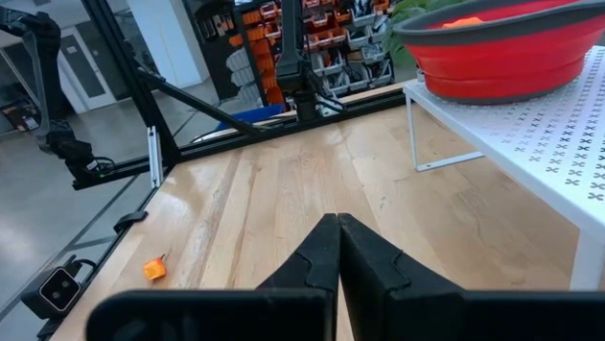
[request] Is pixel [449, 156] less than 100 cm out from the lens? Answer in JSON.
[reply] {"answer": true}
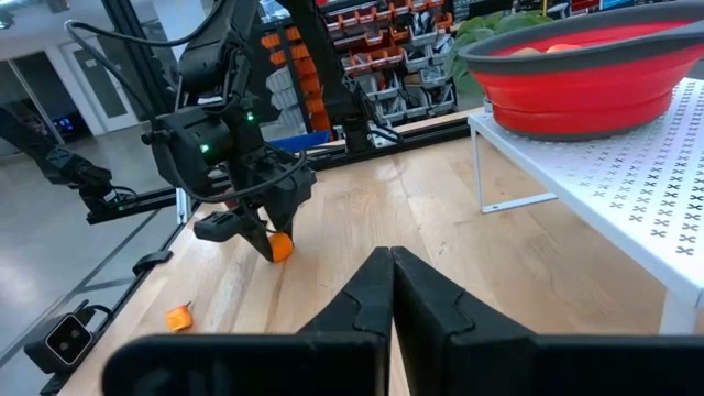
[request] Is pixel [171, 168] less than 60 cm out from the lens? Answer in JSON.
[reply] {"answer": true}
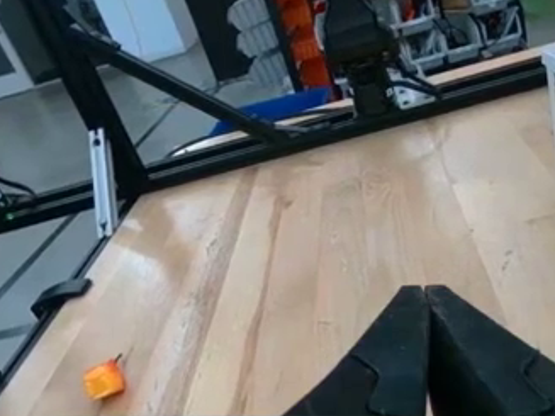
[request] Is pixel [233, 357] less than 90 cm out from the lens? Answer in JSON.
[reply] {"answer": true}
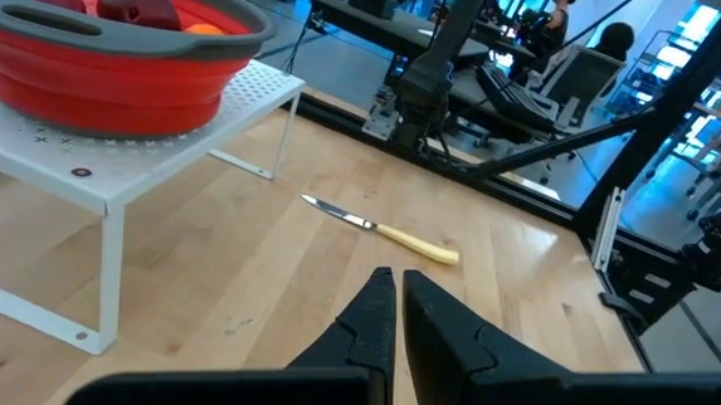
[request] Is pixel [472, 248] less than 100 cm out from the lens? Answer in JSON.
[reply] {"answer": true}
